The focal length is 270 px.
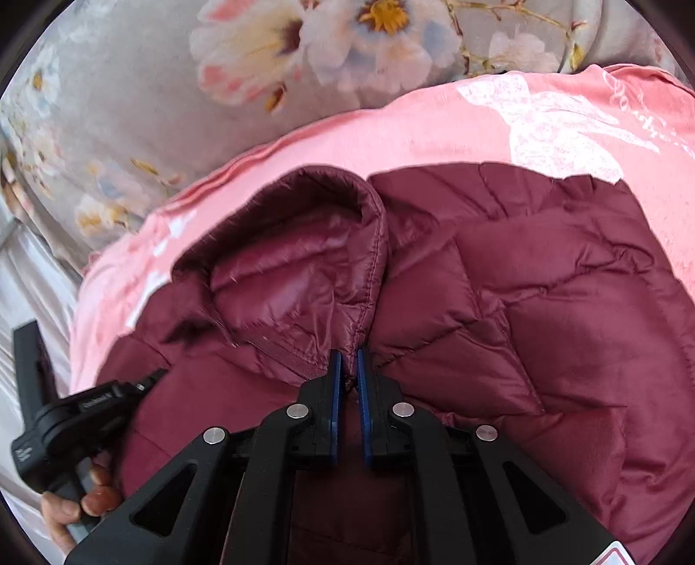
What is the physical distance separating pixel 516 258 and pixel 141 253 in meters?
0.61

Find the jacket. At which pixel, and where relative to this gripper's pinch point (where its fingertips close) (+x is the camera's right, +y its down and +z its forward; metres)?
[542,283], offset (0.082, -0.040, -0.036)

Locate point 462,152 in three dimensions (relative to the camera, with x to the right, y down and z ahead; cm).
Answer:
(10.2, -12.4, 20.3)

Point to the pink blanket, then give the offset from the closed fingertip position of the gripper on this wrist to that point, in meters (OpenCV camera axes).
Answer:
(391, 134), offset (0.044, -0.203, 0.121)

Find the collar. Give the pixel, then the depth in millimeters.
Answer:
(296, 269), 188 millimeters

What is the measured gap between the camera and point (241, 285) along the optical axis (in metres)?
0.21

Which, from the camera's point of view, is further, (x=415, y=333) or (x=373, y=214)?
(x=373, y=214)

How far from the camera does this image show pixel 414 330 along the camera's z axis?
11.6cm

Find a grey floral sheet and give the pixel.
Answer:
[130,108]

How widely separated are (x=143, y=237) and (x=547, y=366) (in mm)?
668

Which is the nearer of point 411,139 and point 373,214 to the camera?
point 373,214

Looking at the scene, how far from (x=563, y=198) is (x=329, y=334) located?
158mm

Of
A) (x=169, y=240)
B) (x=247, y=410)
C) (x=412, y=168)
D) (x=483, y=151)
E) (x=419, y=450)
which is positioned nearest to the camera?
(x=419, y=450)

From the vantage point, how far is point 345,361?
0.402 ft

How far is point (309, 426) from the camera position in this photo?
3.02 inches

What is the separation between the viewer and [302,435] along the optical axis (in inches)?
2.85

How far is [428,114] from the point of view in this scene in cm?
26.1

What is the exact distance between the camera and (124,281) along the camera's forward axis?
392mm

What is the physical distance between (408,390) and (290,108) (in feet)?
1.28

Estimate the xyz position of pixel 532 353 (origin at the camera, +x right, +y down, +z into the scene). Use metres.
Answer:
(0.073, 0.025, 0.087)

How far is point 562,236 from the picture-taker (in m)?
0.10
